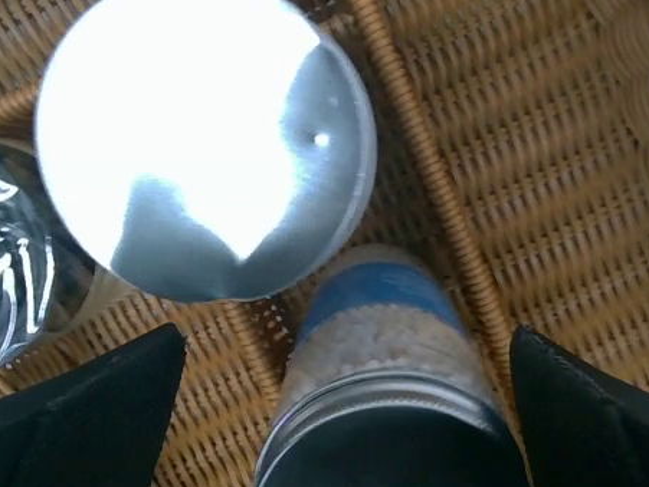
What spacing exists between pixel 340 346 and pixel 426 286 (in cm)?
6.5

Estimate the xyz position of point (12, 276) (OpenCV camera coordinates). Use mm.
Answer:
(-78, 8, 146)

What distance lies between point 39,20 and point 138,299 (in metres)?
0.123

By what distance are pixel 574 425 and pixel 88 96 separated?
0.101 meters

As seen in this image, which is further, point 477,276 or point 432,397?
point 477,276

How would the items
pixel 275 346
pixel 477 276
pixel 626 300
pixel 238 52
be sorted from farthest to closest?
pixel 626 300 → pixel 275 346 → pixel 477 276 → pixel 238 52

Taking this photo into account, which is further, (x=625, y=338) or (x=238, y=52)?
(x=625, y=338)

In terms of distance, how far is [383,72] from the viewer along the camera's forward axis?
0.191m

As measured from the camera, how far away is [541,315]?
24.8 centimetres

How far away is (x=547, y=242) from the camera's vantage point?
24.4 cm

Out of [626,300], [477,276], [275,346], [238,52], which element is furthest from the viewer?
[626,300]

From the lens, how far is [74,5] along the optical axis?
0.242 metres

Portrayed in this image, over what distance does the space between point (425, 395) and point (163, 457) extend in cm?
20.6

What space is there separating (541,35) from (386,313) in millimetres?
155

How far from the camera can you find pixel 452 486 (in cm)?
10.1

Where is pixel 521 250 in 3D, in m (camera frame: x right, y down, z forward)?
(0.087, 0.003, 0.244)

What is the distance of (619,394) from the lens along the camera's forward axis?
0.091 metres

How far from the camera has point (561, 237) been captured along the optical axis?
24.2 cm

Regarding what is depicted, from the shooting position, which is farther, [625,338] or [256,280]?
[625,338]

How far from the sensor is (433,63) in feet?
0.780

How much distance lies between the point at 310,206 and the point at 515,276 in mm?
172

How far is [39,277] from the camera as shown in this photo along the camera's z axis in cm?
14.8

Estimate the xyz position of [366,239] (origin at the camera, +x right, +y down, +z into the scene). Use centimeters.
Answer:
(1.9, -0.2, 24.8)
